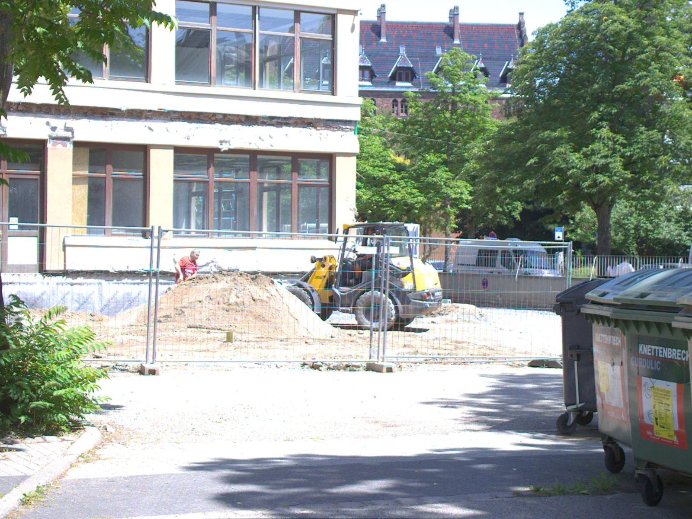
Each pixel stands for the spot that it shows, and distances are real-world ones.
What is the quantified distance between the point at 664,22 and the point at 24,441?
143 feet

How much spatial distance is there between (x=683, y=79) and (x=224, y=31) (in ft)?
60.2

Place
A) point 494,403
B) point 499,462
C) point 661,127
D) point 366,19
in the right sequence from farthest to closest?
point 661,127 > point 366,19 > point 494,403 > point 499,462

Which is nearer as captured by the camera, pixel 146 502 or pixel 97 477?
pixel 146 502

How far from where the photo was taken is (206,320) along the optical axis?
31128mm

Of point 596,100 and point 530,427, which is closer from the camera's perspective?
point 530,427

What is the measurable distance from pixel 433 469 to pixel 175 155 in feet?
101

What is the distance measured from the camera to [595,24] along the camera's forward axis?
51.1 metres

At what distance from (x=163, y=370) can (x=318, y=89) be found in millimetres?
23916

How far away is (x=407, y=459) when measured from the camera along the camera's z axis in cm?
1160

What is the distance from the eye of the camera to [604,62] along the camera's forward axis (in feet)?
173

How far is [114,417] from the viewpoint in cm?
1444

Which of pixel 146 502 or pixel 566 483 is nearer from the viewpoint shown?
pixel 146 502

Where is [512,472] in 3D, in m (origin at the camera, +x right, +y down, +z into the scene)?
(1.22, 1.55, 10.88)

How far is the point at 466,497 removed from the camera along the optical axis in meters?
9.56

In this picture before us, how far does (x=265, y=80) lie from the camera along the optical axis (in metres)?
48.8

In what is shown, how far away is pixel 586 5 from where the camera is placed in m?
54.5

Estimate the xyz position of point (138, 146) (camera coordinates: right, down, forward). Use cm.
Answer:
(-569, -309, 4055)

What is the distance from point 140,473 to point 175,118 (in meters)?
31.0

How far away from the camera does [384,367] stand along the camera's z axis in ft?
71.9

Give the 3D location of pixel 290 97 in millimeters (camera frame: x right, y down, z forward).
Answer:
(-1583, -4601, 42450)

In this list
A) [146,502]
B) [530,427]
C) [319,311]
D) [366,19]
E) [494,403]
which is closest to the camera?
[146,502]

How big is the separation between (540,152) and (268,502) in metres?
44.9
